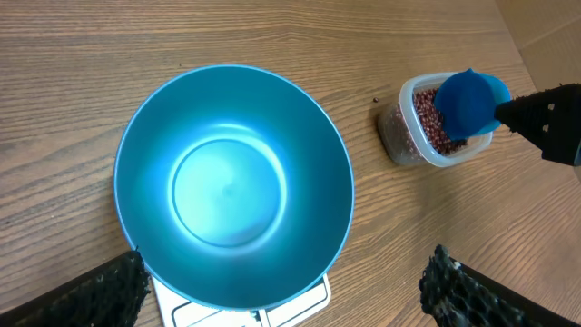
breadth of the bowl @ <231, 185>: 163 millimetres.
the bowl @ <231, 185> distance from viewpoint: 257 millimetres.
